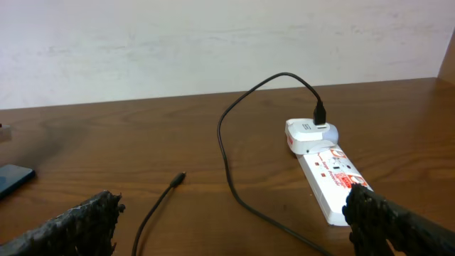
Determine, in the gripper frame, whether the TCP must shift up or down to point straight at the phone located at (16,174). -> The gripper should go down.
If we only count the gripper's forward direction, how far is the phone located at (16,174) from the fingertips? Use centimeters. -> 23.4 cm along the approach axis.
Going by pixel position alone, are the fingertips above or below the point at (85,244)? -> In the image, the fingertips are above the point at (85,244).
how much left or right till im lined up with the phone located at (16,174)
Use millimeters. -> It comes to 343 mm left.
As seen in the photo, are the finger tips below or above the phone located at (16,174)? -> The finger tips appear below the phone located at (16,174) in the photo.
